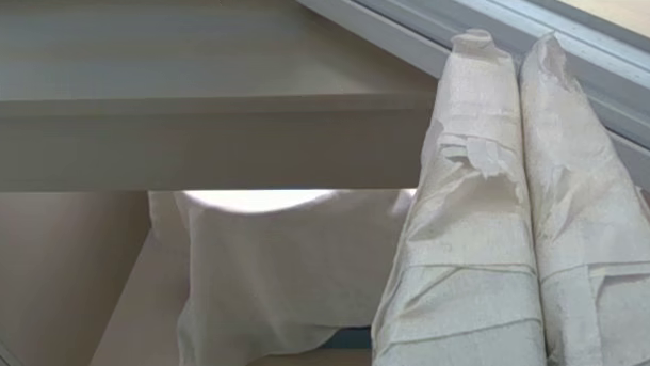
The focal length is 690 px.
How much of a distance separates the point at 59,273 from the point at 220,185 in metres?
0.427

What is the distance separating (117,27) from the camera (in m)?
0.552

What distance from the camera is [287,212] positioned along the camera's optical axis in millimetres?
753

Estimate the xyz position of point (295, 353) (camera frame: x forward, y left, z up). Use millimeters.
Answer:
(887, 31, -207)

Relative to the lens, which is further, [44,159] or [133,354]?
[133,354]

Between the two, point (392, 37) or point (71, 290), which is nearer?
point (392, 37)

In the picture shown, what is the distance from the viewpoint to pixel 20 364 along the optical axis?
2.787 ft

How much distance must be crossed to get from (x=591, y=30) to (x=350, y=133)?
0.187m

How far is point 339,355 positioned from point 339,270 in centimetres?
14.7

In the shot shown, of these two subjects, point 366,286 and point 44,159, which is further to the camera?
point 366,286

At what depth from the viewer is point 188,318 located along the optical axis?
0.916 m

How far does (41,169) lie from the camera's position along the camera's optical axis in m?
0.565

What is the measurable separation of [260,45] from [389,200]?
279 mm

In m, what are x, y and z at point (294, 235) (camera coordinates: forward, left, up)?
(0.769, 0.029, -0.055)

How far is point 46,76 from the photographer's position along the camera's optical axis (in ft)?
1.712

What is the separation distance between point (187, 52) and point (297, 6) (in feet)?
0.293

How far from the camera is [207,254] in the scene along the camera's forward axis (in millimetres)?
808

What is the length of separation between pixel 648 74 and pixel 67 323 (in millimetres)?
791

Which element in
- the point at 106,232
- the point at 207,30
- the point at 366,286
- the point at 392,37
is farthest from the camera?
the point at 106,232

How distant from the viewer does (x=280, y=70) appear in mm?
484

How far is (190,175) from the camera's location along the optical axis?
21.49 inches

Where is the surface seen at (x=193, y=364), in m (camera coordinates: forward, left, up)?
(0.913, 0.155, -0.220)

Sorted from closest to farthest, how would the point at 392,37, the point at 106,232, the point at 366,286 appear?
the point at 392,37 < the point at 366,286 < the point at 106,232
